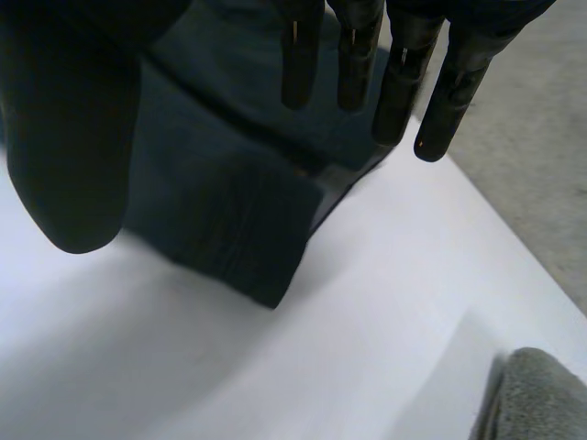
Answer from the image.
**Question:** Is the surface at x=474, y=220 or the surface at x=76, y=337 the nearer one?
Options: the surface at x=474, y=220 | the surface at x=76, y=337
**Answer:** the surface at x=76, y=337

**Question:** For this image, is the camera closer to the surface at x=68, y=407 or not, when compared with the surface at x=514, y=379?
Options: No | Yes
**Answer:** Yes

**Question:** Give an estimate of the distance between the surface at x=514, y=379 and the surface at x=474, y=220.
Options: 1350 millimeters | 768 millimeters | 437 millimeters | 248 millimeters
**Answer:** 248 millimeters

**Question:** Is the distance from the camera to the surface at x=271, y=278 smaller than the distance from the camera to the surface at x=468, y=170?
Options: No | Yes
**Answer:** Yes

